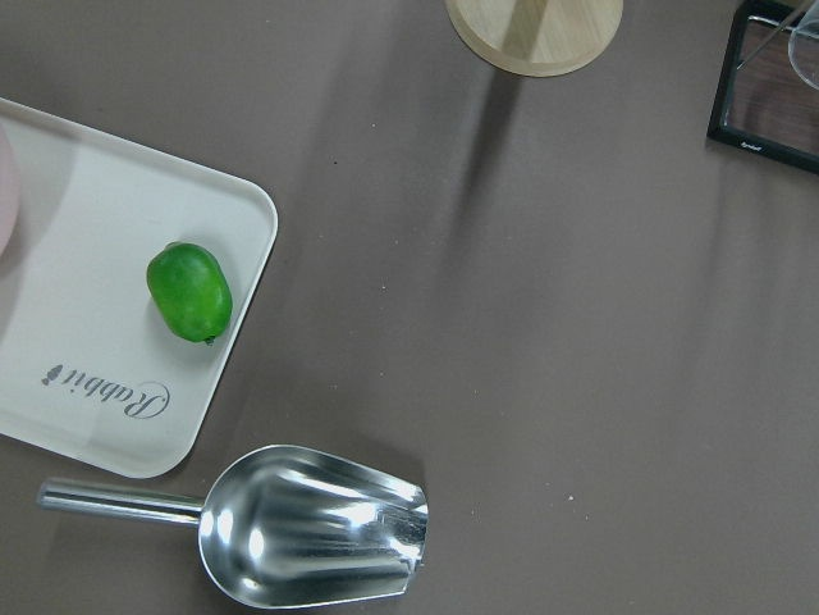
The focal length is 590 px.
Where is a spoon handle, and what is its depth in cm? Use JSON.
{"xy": [60, 493], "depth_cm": 36.5}
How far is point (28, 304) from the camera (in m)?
0.422
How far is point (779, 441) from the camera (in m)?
0.442
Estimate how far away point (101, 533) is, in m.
0.395
